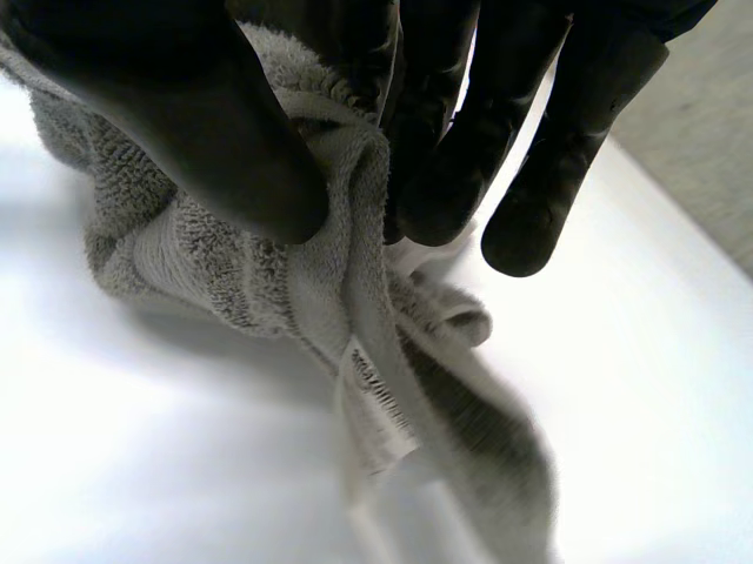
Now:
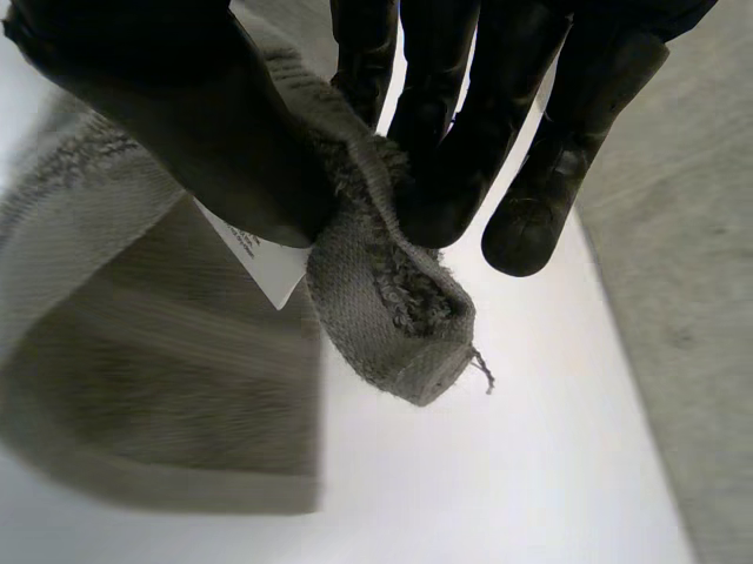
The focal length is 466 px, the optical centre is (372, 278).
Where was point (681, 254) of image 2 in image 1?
out of view
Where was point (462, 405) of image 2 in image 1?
[734, 511]
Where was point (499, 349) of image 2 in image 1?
[735, 431]
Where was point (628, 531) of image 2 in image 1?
out of view
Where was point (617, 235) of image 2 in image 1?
out of view
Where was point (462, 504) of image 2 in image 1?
out of view
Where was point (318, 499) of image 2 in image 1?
out of view
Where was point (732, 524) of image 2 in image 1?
out of view
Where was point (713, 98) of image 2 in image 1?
out of view
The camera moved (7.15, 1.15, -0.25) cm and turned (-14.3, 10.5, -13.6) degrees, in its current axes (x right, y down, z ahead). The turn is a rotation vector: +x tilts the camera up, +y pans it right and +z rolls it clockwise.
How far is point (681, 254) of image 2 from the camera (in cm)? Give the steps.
Match in image 1: out of view, so can't triangulate
Depth by eye ≈ 58.3 cm
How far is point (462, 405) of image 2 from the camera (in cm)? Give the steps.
Match in image 1: (734, 511)
Lens distortion: small
Corrected for the turn = (734, 511) rotated by (14.3, -10.5, 13.6) degrees = (549, 418)
Shift in x = 549 − 462 = 87 px
Pixels from centre = 549 − 372 = 177 px
Depth = (focal length × move right − pixels from centre × move ahead) / shift = (466 × 7.15 − 177 × (-0.25)) / 87 = (3331.9 − (-44.25)) / 87 = 3376.15 / 87 = 38.8 cm
